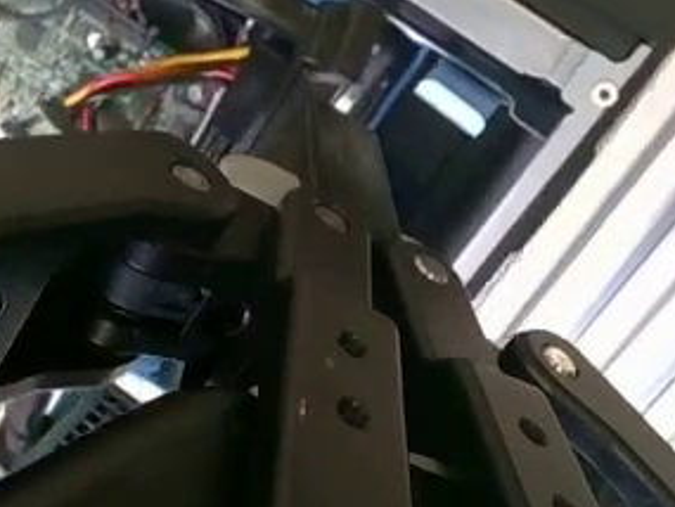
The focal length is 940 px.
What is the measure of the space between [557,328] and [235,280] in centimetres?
30.1

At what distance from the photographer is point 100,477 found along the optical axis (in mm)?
73

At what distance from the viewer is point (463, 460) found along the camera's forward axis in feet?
0.30

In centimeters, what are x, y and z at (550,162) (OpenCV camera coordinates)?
(4.2, -1.8, 18.8)

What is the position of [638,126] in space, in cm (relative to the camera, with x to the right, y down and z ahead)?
(11.3, -4.8, 35.6)

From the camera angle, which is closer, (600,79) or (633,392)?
(600,79)

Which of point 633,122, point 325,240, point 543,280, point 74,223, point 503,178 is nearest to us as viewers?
point 74,223

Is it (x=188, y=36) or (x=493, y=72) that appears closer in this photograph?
(x=493, y=72)

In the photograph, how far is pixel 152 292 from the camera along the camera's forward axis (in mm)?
111

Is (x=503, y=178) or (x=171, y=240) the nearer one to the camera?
(x=171, y=240)

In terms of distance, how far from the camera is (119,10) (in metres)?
0.35

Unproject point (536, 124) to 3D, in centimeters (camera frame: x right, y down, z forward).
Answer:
(4.1, -2.7, 19.5)

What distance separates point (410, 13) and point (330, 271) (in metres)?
0.10

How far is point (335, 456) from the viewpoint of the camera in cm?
7.8

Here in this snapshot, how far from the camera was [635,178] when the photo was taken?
36.4cm

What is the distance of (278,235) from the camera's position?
0.11 metres

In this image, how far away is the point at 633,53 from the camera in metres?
0.18

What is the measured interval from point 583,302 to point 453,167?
0.661ft

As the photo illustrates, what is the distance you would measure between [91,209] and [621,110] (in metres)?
0.12

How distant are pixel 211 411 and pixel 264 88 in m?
0.13

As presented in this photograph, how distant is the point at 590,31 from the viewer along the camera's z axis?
0.18 metres

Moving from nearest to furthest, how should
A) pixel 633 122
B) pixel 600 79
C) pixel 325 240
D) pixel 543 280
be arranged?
pixel 325 240
pixel 600 79
pixel 633 122
pixel 543 280

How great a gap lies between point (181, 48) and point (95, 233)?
28.0 cm
